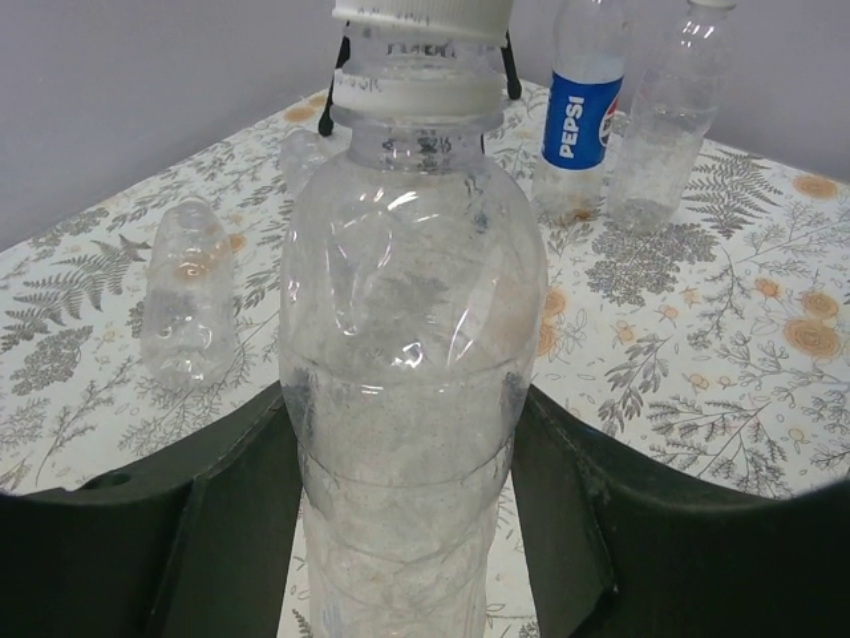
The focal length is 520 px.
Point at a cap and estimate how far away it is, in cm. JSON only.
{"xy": [470, 20], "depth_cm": 7.9}
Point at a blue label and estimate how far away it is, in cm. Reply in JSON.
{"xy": [579, 118], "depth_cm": 41.9}
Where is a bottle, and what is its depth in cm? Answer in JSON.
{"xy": [678, 99], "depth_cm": 40.3}
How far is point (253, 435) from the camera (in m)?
0.10
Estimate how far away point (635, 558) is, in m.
0.06
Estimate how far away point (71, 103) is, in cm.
52.4
